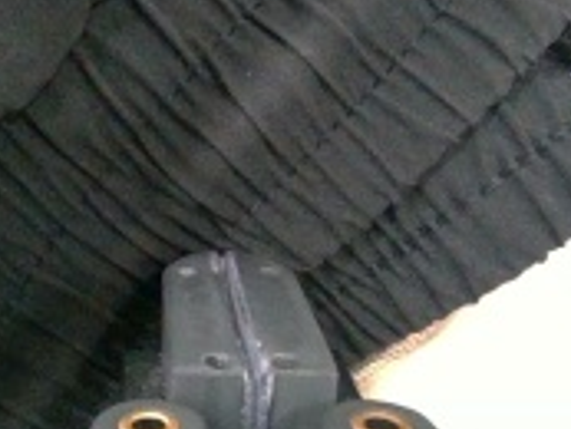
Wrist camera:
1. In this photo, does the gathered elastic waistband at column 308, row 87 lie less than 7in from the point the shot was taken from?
Yes.
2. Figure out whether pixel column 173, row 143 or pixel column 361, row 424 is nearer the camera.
Pixel column 361, row 424.
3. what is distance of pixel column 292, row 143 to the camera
Approximately 4.1in.
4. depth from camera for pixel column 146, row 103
Approximately 4.1in.
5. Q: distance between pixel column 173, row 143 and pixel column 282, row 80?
Approximately 0.7in.
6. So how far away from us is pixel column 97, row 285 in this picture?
Approximately 4.2in.
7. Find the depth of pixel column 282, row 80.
Approximately 4.0in.
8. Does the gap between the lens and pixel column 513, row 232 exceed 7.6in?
No.
